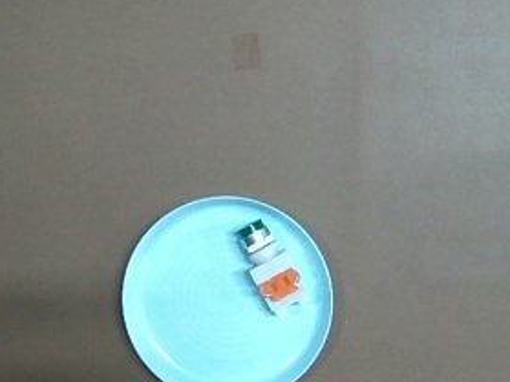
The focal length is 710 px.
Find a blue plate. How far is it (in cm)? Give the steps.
Location: (191, 339)
Opposite edges: (121, 300), (333, 300)
Span in the image = 333 - 121 = 212 px
Actual span ~ 18.6 cm
Distance = focal length * actual span / span in the image = 710 * 18.6 / 212 = 62.3 cm
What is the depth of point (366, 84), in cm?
59.9
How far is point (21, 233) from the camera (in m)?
0.63
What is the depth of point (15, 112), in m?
0.62
